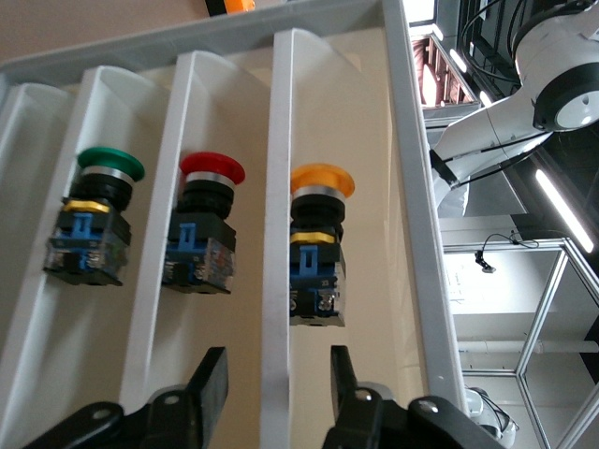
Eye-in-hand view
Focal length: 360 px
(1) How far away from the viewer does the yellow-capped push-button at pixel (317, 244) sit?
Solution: It's 6.7 inches away.
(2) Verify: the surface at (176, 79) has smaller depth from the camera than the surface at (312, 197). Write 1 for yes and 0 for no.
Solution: 0
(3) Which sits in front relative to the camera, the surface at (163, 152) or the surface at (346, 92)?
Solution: The surface at (163, 152) is closest.
